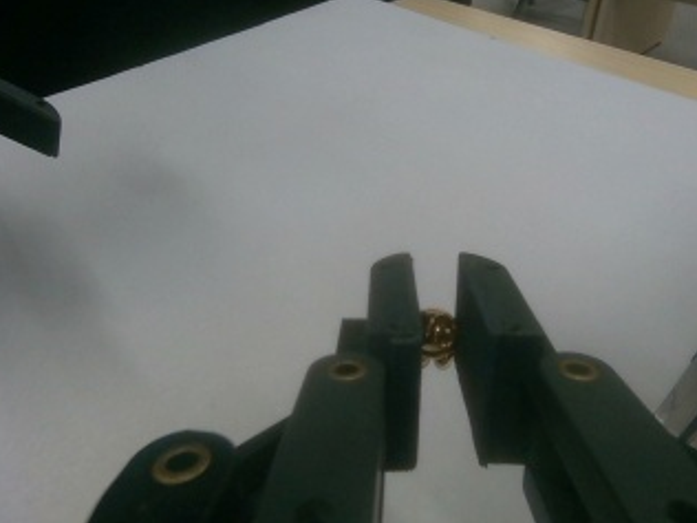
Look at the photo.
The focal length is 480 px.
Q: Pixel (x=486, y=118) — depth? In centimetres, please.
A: 32.7
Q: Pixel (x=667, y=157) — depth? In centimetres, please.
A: 27.3
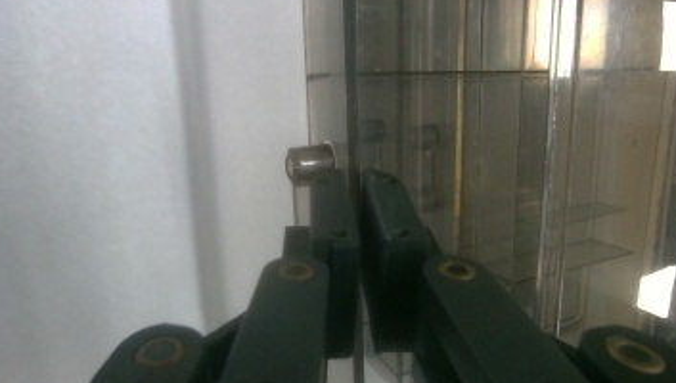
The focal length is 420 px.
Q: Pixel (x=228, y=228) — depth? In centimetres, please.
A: 19.3
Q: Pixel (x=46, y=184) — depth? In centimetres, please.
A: 15.6
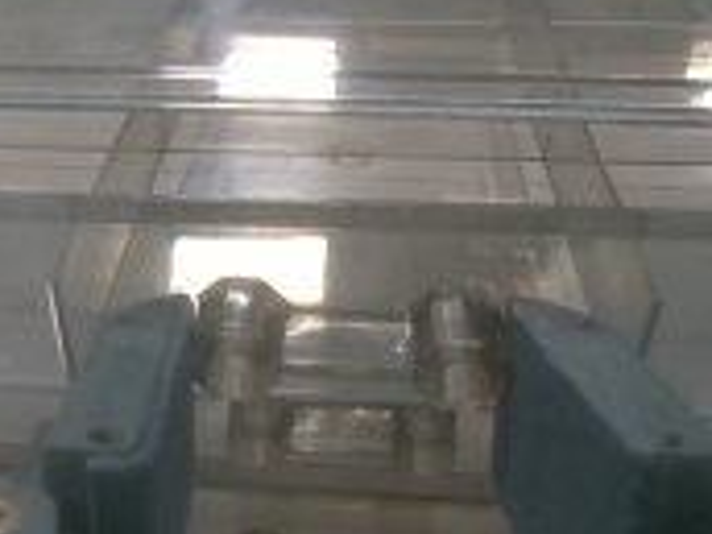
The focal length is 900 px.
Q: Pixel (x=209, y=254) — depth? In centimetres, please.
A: 10.3
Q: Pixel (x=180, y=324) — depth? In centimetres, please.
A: 9.2
